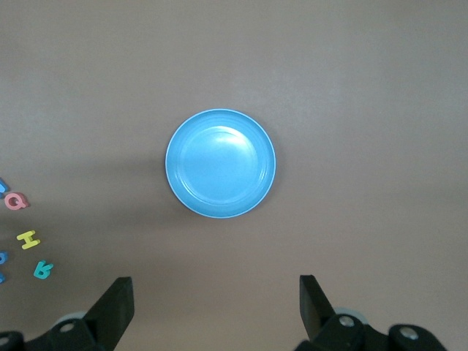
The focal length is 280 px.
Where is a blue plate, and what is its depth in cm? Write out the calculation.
Location: (220, 155)
Edges: (165, 163), (275, 163)
Span in the image = 275 − 165 = 110 px
Actual span ≈ 19.6 cm
Distance = focal length × actual span ÷ span in the image = 280 × 19.6 ÷ 110 = 49.9 cm
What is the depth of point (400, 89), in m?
0.51
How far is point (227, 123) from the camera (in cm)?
51.1
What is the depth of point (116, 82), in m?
0.50
